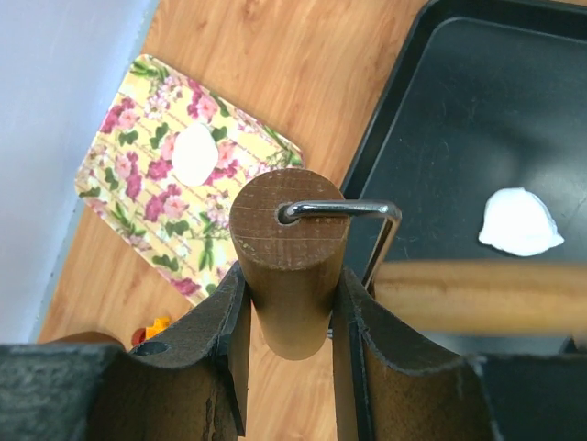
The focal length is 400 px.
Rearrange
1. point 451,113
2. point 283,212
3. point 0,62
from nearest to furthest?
point 283,212 → point 451,113 → point 0,62

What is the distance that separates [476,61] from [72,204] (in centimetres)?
54.8

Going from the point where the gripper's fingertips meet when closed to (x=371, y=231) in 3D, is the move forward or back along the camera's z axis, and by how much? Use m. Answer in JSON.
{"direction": "forward", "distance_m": 0.239}

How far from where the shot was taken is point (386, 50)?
39.9cm

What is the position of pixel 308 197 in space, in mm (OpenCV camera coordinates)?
(4, -6, 97)

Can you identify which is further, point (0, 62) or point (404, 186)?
point (0, 62)

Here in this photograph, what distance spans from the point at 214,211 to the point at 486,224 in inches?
11.36

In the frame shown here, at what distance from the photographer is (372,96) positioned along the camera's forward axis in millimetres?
402

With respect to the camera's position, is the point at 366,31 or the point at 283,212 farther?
the point at 366,31

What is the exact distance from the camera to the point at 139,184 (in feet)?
1.690

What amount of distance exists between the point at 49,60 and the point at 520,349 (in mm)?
590

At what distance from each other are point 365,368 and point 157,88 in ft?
1.717

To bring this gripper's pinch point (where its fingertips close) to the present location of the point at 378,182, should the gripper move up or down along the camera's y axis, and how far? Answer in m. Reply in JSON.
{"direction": "up", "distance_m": 0.056}

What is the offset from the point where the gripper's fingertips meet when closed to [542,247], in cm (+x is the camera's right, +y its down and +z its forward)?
(19.9, 0.3, 16.3)

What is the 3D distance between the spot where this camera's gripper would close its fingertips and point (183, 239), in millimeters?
356

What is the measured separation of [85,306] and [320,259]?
554 mm

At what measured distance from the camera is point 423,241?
0.368 meters

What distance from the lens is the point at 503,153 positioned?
34.7cm

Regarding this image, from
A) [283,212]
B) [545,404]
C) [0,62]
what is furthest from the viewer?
[0,62]

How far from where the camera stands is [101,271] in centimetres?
53.8

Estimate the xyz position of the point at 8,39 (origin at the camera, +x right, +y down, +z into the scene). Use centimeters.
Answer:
(-31.3, -19.8, 43.6)

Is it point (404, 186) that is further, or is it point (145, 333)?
point (145, 333)

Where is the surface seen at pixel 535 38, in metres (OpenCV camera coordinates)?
(0.213, -0.160, 0.344)

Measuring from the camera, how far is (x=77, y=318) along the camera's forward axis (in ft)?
1.810

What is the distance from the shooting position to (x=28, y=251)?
55.5 cm

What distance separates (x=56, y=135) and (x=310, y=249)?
54.8 cm

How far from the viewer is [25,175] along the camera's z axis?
1.672ft
